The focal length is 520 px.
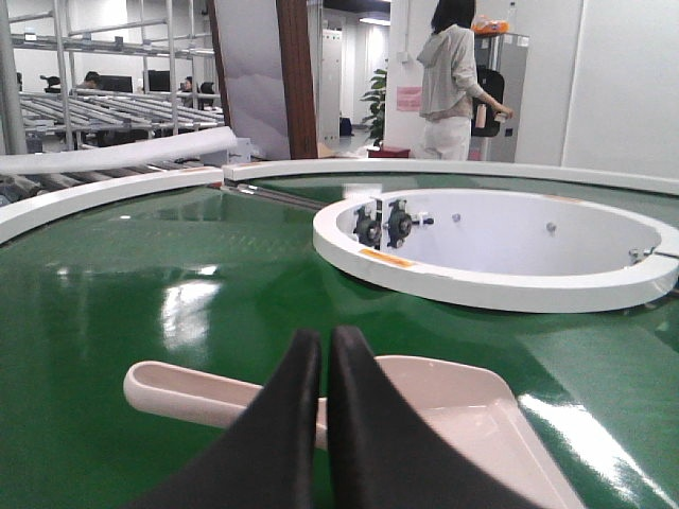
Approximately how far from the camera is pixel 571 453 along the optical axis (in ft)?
1.265

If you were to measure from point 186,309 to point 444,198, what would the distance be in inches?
27.85

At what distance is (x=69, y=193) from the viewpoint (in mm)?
1008

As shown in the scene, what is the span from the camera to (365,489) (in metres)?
0.067

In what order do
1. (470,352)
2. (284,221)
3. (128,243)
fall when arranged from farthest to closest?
(284,221), (128,243), (470,352)

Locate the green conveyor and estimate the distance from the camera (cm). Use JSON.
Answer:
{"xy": [128, 276], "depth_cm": 70.6}

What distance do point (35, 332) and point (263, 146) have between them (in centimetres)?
164.0

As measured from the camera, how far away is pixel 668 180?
140.3 centimetres

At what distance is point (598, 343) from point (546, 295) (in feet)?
0.253

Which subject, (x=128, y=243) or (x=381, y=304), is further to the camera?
(x=128, y=243)

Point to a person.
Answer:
(448,74)

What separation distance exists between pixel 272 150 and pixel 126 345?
5.331 feet

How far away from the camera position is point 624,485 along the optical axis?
0.354 meters

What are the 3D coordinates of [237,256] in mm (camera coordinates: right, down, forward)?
(-134, 36, 801)

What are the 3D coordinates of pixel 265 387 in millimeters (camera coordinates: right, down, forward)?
(-11, 30, 101)

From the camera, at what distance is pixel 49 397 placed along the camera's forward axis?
0.439 metres

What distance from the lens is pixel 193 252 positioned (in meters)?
0.807

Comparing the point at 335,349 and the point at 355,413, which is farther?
the point at 335,349

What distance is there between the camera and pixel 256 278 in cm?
71.1
